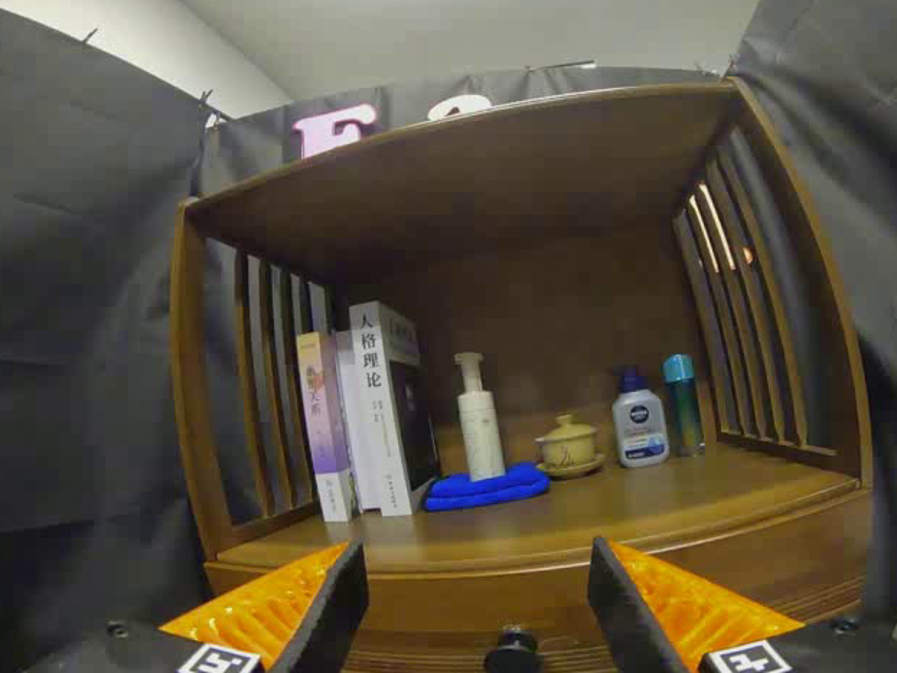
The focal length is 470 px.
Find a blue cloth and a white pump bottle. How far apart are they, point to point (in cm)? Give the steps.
Blue cloth: pixel (457, 495), depth ≈ 47.2 cm
White pump bottle: pixel (478, 401), depth ≈ 55.6 cm
Gap in the image plane ≈ 10.7 cm
Depth gap = 55.6 − 47.2 = 8.4 cm
Total distance = √(gap in the image plane² + depth gap²) = √(10.7² + 8.4²) = 13.6 cm
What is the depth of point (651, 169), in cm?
48.1
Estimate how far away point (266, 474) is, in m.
0.45
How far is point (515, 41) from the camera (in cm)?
158.9
